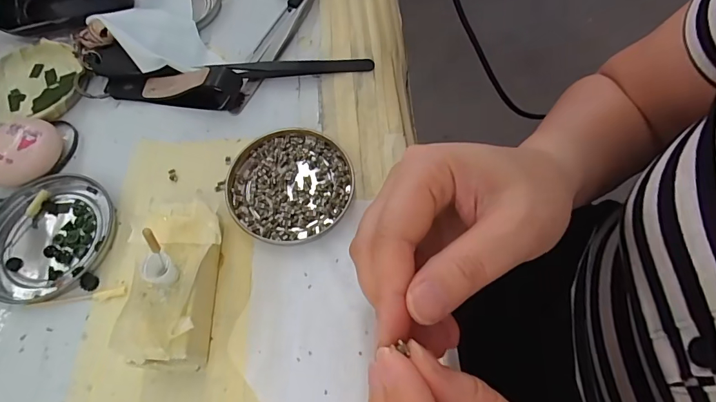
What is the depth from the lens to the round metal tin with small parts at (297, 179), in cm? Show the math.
Edges: (225, 185), (355, 185)
Real size parallel to the image plane ≈ 8.3 cm
Size in the image = 355 − 225 = 130 px
Focal length ≈ 410 px
Depth = focal length × real size / size in the image = 410 × 8.3 / 130 = 26.2 cm
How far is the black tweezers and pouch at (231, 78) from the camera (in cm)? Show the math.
Edges: (88, 53), (372, 71)
Real size parallel to the image plane ≈ 20.9 cm
Size in the image = √((372 − 88)² + (71 − 53)²) = 285 px
Depth = focal length × real size / size in the image = 410 × 20.9 / 285 = 30.1 cm
